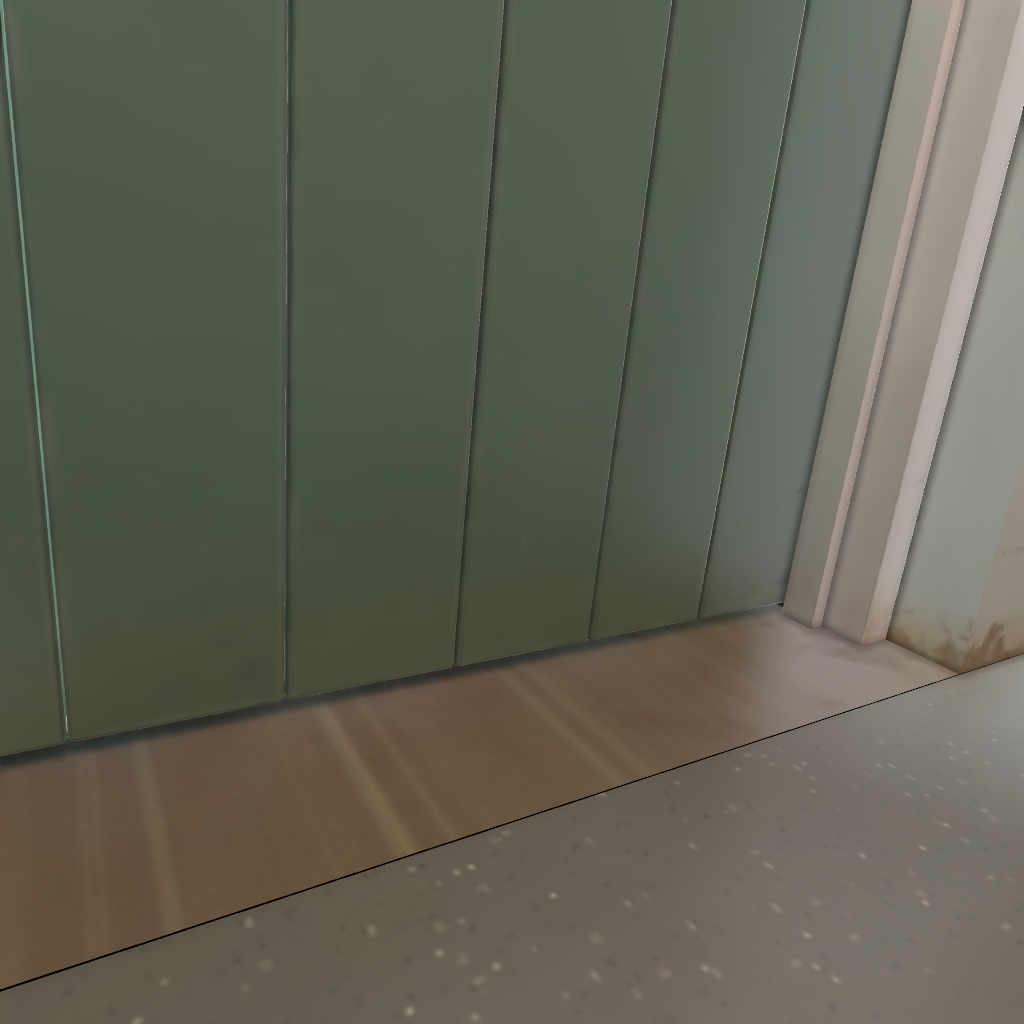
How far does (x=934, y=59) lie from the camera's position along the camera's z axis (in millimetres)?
453

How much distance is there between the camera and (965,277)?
1.545 ft

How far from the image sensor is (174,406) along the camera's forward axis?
318mm

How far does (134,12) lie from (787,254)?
37.4 cm

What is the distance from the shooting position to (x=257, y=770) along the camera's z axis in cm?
34.4

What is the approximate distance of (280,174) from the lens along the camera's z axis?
0.313m

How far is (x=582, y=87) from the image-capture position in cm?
37.0

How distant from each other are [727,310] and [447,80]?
0.218m

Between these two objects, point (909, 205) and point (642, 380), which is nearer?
point (642, 380)

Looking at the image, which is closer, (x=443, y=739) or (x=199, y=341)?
(x=199, y=341)

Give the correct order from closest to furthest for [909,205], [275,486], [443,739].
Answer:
[275,486], [443,739], [909,205]

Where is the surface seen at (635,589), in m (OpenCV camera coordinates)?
(0.082, 0.051, 0.494)

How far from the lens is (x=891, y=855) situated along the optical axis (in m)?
0.330

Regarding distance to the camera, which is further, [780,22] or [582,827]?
[780,22]

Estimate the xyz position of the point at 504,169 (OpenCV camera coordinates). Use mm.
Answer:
(-4, -166, 362)

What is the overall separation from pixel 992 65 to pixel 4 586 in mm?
585

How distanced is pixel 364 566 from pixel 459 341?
0.125 meters

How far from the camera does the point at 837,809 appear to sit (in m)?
0.358

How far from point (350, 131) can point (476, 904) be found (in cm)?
32.1

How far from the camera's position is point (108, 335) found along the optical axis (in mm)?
298

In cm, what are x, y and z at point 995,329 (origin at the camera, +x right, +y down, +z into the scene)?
(30.8, -11.6, 47.4)

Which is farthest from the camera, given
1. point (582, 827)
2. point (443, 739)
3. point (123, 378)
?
point (443, 739)

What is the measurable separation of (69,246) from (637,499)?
0.324m
